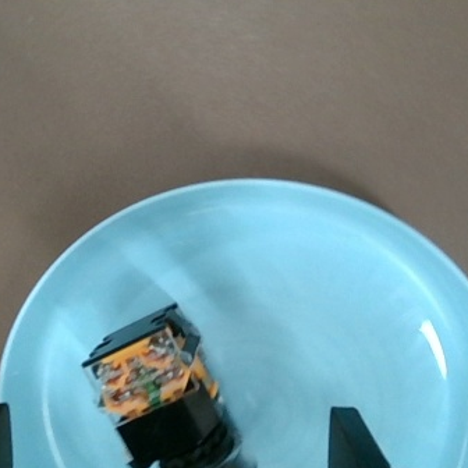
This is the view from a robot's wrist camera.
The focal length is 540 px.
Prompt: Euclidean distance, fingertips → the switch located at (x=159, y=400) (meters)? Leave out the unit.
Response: 0.021

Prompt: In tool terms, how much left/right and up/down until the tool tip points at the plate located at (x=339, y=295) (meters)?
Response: right: 0.060, then up: 0.036

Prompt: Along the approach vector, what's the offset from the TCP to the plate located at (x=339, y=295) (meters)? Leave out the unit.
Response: 0.037

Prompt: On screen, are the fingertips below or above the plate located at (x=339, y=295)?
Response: below

